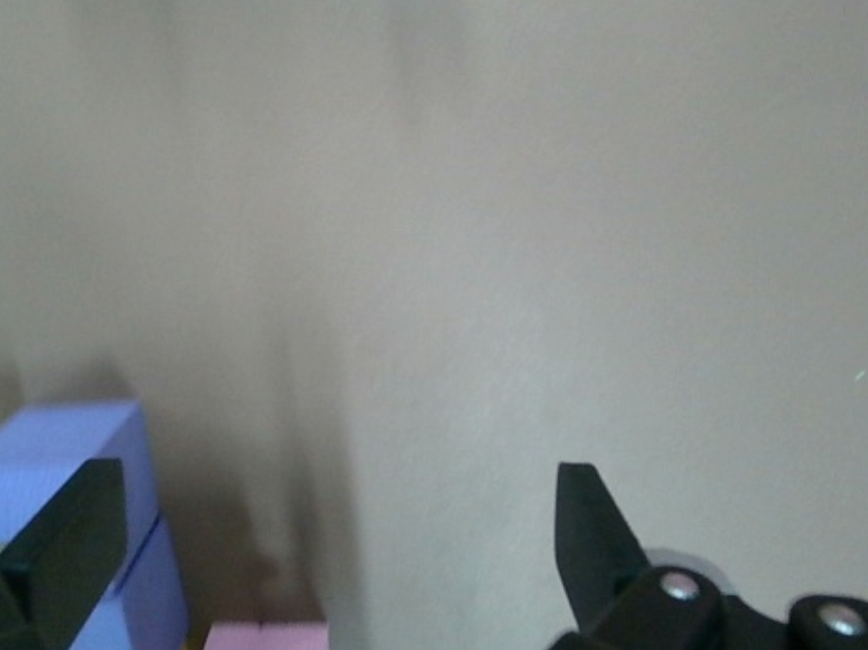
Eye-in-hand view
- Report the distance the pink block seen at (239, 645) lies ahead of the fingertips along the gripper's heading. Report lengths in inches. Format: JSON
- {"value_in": 7.7}
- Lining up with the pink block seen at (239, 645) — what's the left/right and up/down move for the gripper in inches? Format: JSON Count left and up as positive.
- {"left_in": 2.6, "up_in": -6.7}
